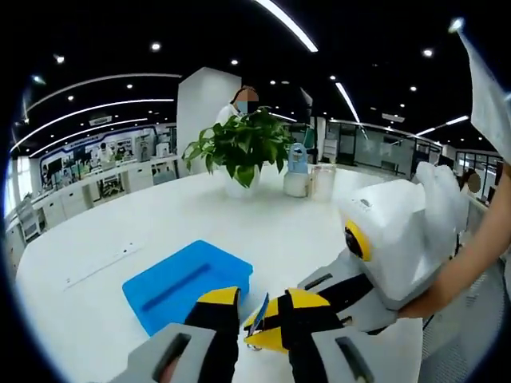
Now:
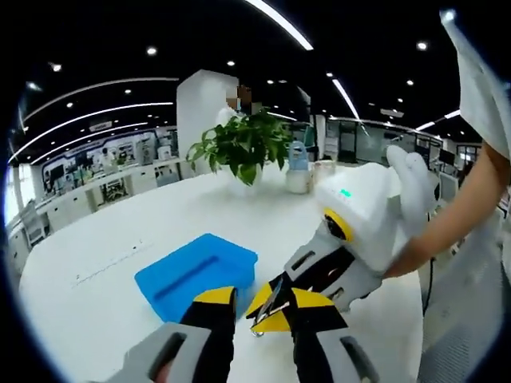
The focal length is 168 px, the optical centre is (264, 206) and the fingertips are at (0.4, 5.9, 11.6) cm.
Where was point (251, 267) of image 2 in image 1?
[246, 280]
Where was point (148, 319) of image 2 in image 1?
[135, 331]
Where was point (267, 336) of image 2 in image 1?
[264, 352]
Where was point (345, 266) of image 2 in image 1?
[361, 294]
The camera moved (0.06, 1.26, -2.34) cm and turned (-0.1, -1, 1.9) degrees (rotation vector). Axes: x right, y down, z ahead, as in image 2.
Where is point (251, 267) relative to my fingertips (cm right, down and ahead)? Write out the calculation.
Same point in image 1: (246, 280)
Lens distortion: too large to triangulate
Estimated depth ≈ 24.7 cm
Right of the camera ≈ -2.0 cm
Down from the camera ≈ 9.4 cm
From the fingertips = (right, down, depth) − fingertips = (-2.0, 9.4, 24.7) − (0.4, 5.9, 11.6) = (-2.4, 3.5, 13.1) cm
Between the fingers? no
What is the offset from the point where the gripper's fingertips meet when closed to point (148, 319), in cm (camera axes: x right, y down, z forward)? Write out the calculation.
Same point in image 1: (135, 331)
Lens distortion: too large to triangulate
Estimated depth ≈ 16.2 cm
Right of the camera ≈ -17.4 cm
Down from the camera ≈ 16.8 cm
From the fingertips = (right, down, depth) − fingertips = (-17.4, 16.8, 16.2) − (0.4, 5.9, 11.6) = (-17.8, 10.9, 4.6) cm
Between the fingers? no
